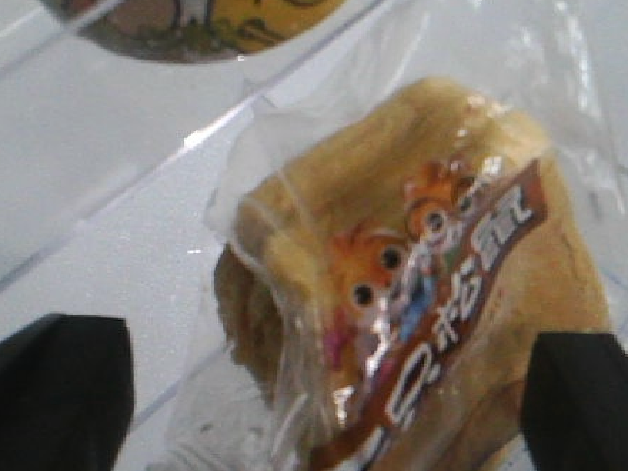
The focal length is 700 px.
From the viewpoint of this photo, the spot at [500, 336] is 13 cm away.
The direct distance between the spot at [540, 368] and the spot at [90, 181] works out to 28 cm.
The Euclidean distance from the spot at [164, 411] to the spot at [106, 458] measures 20 cm.
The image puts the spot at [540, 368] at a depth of 10 cm.
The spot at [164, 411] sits 29 cm from the camera.
